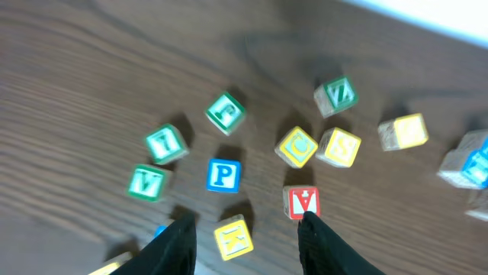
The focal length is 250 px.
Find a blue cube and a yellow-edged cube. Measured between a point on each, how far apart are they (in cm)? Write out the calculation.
Blue cube: pixel (224, 169), depth ≈ 23.9 cm
Yellow-edged cube: pixel (339, 144), depth ≈ 24.8 cm
Gap across the image ≈ 11.7 cm
Depth gap = 24.8 - 23.9 = 0.9 cm
Total distance = √(gap across the image² + depth gap²) = √(11.7² + 0.9²) = 11.7 cm
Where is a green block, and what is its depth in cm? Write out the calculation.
Pixel: (149, 179)
Edges: (143, 199), (153, 167)
Size in the image = √((153 - 143)² + (199 - 167)²) = 34 px
True size ≈ 3.1 cm
Depth = focal length · true size / size in the image = 250 · 3.1 / 34 = 22.8 cm
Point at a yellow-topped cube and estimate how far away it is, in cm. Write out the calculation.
Pixel: (295, 149)
Edges: (284, 137), (309, 158)
Size in the image = √((309 - 284)² + (158 - 137)²) = 33 px
True size ≈ 3.2 cm
Depth = focal length · true size / size in the image = 250 · 3.2 / 33 = 24.2 cm
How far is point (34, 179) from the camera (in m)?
0.257
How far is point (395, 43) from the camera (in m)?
0.296
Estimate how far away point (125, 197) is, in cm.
26.0
